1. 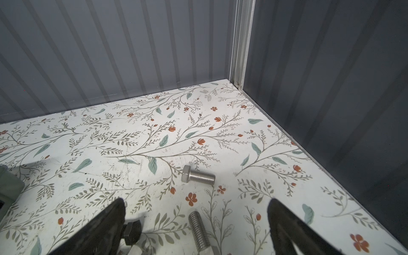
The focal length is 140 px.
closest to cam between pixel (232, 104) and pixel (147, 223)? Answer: pixel (147, 223)
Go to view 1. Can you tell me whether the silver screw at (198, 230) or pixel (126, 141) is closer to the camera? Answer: the silver screw at (198, 230)
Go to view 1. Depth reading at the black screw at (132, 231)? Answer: 16.6 cm
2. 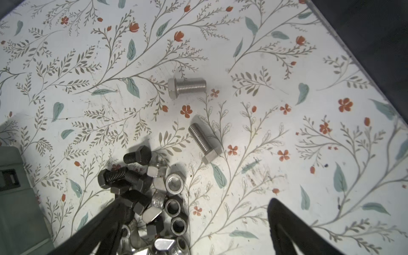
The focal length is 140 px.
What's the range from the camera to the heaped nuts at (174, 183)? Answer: 18.5 cm
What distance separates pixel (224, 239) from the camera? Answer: 18.0 cm
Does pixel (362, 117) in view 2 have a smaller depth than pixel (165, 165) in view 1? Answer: yes
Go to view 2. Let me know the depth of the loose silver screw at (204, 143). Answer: 17.8 cm
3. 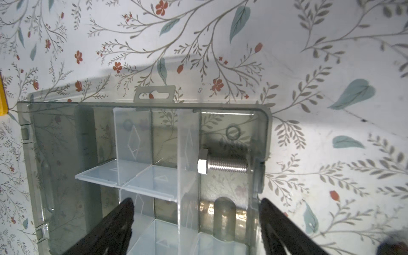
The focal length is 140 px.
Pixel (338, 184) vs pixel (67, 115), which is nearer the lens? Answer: pixel (338, 184)
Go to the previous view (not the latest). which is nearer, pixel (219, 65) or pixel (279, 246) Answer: pixel (279, 246)
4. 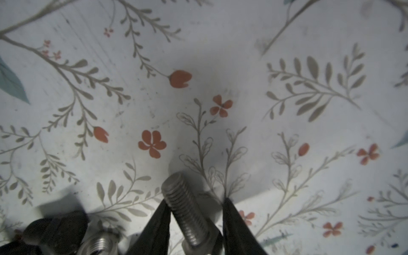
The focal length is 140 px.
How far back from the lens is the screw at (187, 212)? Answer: 8.2 cm
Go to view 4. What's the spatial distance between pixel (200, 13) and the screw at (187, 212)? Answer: 9.8 cm
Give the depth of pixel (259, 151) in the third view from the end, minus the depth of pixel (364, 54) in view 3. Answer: 6.7 cm
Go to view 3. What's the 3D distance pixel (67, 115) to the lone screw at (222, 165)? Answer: 26.0 cm
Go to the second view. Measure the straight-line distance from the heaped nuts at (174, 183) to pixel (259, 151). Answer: 11.6 cm
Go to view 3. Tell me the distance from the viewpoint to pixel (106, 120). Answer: 21.2 cm
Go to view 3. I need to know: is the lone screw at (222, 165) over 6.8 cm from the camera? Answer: yes
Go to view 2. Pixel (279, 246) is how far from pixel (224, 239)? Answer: 11.9 cm
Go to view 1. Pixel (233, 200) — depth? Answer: 20.2 cm
